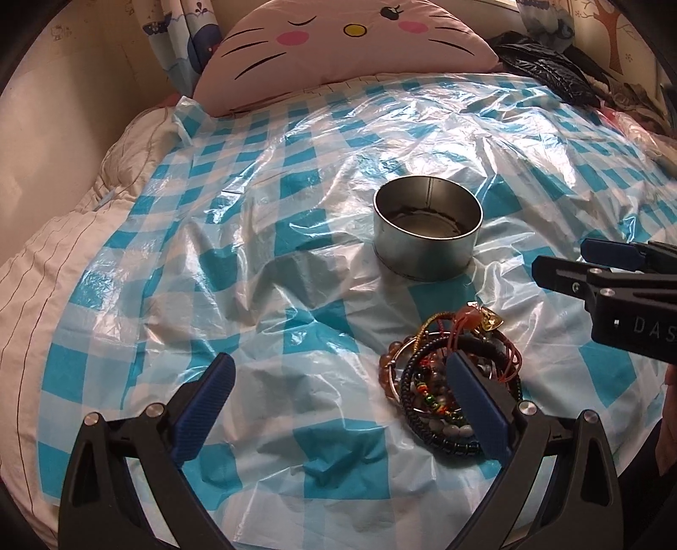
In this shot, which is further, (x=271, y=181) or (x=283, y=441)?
(x=271, y=181)

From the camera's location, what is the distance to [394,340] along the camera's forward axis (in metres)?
0.19

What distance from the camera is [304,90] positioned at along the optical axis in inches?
26.43

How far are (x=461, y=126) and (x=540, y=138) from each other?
155 millimetres

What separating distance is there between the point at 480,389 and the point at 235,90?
91.3 centimetres

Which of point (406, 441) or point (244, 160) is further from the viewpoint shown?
point (244, 160)

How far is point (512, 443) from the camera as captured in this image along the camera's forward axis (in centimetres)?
5.4

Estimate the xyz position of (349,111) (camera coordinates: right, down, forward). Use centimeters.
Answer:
(2.4, -41.0, 52.4)

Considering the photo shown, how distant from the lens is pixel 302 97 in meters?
0.66

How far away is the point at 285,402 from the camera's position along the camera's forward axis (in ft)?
0.50

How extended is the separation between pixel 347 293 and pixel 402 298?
0.04 meters

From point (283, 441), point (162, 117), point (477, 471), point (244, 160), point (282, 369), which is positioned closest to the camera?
point (477, 471)

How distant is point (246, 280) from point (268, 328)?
0.225ft

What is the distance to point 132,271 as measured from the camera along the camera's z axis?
0.842 ft

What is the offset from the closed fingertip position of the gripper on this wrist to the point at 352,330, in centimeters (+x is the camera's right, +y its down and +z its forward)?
(1.0, 0.1, 6.9)

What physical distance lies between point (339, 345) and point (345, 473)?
0.09 m

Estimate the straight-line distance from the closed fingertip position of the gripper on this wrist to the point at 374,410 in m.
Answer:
0.05

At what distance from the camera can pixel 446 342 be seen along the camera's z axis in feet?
0.47

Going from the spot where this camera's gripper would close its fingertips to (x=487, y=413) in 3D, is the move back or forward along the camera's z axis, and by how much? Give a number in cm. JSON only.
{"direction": "back", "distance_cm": 6.2}

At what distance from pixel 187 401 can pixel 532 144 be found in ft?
1.71

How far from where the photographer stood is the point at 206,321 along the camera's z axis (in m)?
0.23

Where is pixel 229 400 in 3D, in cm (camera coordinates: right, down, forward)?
(-8.3, 8.7, 16.8)

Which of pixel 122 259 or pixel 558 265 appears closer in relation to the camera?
pixel 558 265

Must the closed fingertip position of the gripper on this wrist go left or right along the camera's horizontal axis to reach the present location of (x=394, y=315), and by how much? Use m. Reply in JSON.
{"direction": "right", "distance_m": 0.042}

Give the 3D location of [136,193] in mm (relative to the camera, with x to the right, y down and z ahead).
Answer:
(-449, -200, 419)

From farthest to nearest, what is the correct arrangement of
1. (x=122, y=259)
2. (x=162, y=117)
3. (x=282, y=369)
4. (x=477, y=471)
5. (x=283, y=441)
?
(x=162, y=117) → (x=122, y=259) → (x=282, y=369) → (x=283, y=441) → (x=477, y=471)

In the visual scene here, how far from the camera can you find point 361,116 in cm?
49.0
